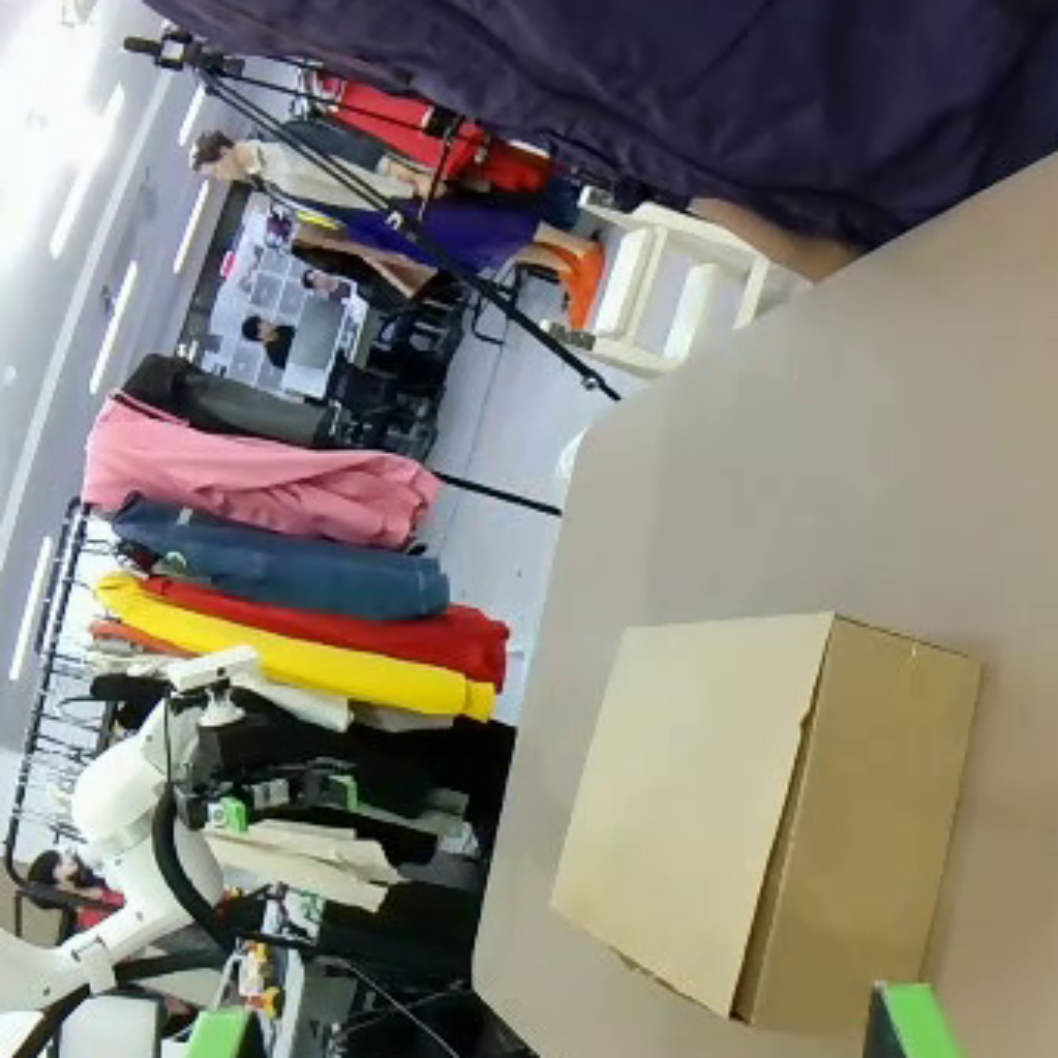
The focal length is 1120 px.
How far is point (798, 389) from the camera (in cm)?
72.1
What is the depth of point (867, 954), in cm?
46.6
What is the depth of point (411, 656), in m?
2.08
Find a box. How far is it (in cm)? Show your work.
Location: (771, 783)
Opposite edges: (717, 1012), (816, 615)
Span in pixels = sqrt((816 - 717)^2 + (1012 - 615)^2) = 409 px
Actual span ≈ 17.8 cm
Distance from the camera = focal length * actual span / span in pixels = 1120 * 17.8 / 409 = 48.7 cm
